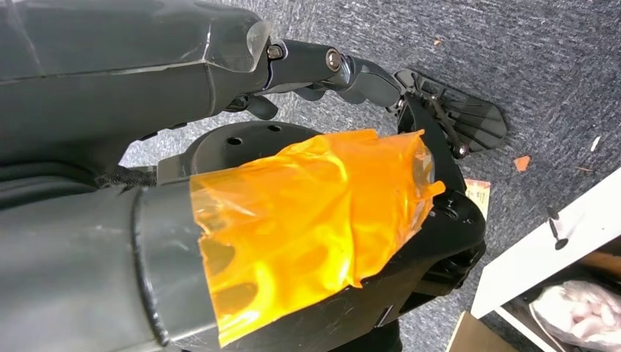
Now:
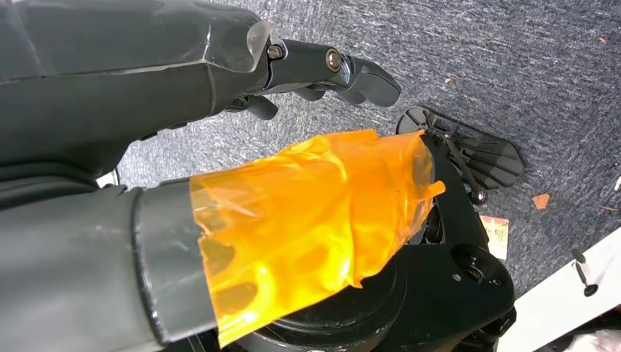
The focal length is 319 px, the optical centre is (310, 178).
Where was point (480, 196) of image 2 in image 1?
[462, 151]
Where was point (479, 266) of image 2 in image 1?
[454, 208]
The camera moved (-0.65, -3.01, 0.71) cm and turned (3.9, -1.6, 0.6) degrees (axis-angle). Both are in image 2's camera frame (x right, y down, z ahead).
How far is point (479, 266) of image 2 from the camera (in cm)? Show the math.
Same point in image 1: (454, 208)
Lens distortion: small
Corrected for the turn = (454, 208) rotated by (-3.9, 1.6, -0.6) degrees = (467, 229)
Shift in y = 229 - 266 = -37 px
Pixels from centre = 229 - 178 = 51 px
Depth = (focal length * move down - pixels from centre * move ahead) / shift = (319 * (-3.01) - 51 * 0.71) / (-37) = (-960.19 - 36.21) / (-37) = -996.4 / (-37) = 26.9 cm
